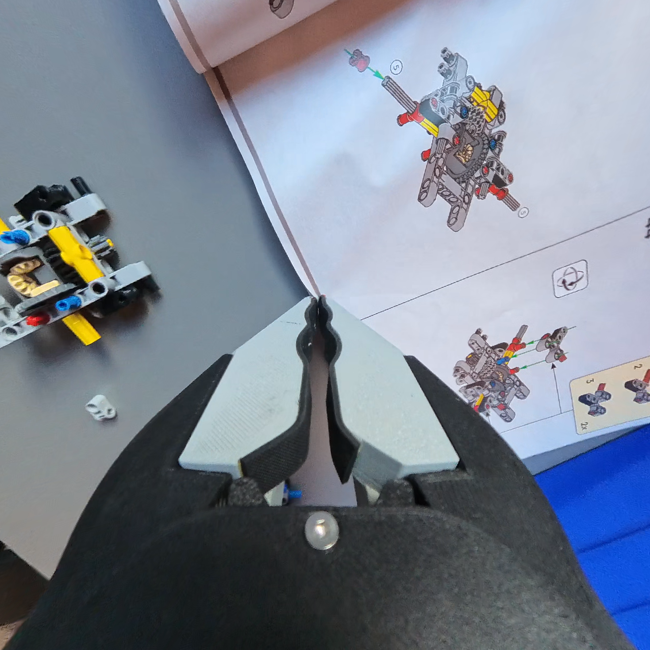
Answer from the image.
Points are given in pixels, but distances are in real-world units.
Between the spot at pixel x=584, y=106 and the spot at pixel x=265, y=59, the distance is 13.1 centimeters.
Of the spot at pixel x=15, y=300 and the spot at pixel x=265, y=59, the lower depth value goes to the spot at pixel x=265, y=59.
Looking through the camera, the spot at pixel x=128, y=333 is about 16.1 centimeters away.
Measured in 3D, the distance from the spot at pixel x=26, y=132 to the spot at pixel x=493, y=219 is 20.9 centimeters.
The depth of the spot at pixel x=26, y=132 is 12.4 centimeters.
The distance from the spot at pixel x=15, y=300 to the spot at pixel x=128, y=333 is 5.7 centimeters.
The range from the camera to the spot at pixel x=549, y=172 is 13.2 centimeters.
